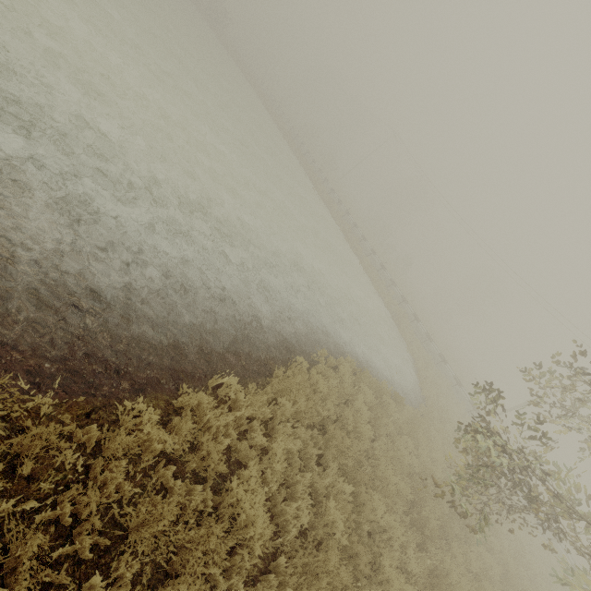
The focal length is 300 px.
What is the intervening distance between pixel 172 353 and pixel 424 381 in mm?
15825

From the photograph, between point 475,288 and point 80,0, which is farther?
point 475,288

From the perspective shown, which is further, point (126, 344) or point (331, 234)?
point (331, 234)

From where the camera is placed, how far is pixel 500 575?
375 inches

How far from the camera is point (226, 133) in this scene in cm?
1791

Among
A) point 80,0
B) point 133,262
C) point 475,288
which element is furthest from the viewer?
point 475,288

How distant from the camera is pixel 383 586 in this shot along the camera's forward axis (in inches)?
205

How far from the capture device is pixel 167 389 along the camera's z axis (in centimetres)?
459

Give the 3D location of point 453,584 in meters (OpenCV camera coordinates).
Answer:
(3.57, 6.53, 6.66)

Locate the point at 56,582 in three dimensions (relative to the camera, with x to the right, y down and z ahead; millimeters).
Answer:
(-2031, 2439, 2514)

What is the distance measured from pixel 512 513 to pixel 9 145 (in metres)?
13.7

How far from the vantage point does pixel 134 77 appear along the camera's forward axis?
11.9m

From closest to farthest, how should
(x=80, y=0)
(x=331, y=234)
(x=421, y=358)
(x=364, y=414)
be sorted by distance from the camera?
(x=364, y=414)
(x=80, y=0)
(x=421, y=358)
(x=331, y=234)

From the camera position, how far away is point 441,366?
25625 mm

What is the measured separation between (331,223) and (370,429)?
22726 mm

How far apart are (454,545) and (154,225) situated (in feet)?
36.7

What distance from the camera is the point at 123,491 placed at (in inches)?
130

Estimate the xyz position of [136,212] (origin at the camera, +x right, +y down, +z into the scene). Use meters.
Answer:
(-3.59, -1.86, 6.66)

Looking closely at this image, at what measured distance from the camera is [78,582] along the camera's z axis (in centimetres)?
248

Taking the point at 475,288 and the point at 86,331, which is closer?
the point at 86,331
